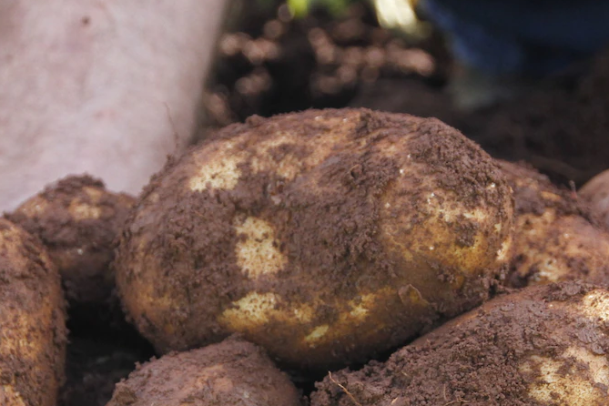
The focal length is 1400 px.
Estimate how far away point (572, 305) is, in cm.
38.7
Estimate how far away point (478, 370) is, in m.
0.377
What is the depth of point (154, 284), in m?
0.417
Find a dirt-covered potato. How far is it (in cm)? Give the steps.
Position in the image: (316, 236)
Edges: (118, 267), (511, 208)
Size in pixels = √((511 − 118)² + (267 − 208)²) = 397 px
Physical size ≈ 11.5 cm
Depth = focal length × physical size / size in pixels = 1400 × 11.5 / 397 = 40.6 cm
